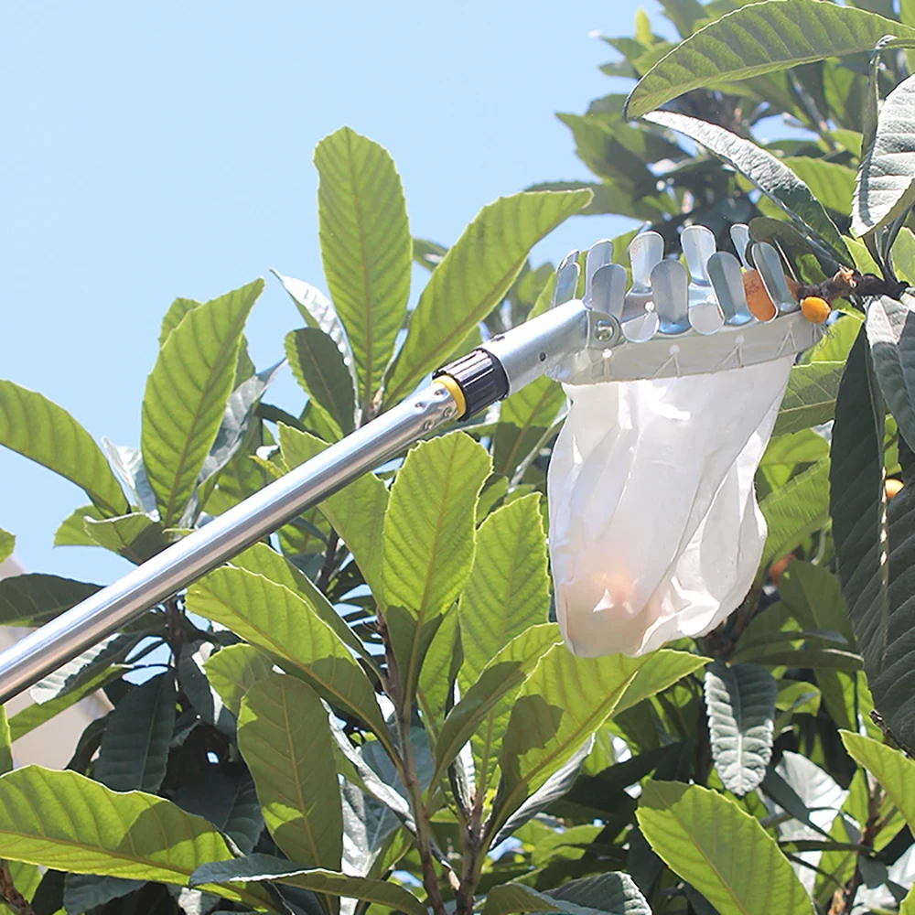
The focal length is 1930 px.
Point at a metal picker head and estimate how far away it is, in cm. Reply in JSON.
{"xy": [678, 310], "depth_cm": 107.8}
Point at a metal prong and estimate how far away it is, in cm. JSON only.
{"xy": [642, 270], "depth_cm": 111.0}
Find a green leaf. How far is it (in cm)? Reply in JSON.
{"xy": [862, 505], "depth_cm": 112.3}
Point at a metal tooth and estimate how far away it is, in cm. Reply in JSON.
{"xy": [697, 262], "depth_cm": 109.4}
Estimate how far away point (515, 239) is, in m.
1.611
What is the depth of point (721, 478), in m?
1.136
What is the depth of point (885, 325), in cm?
114.0
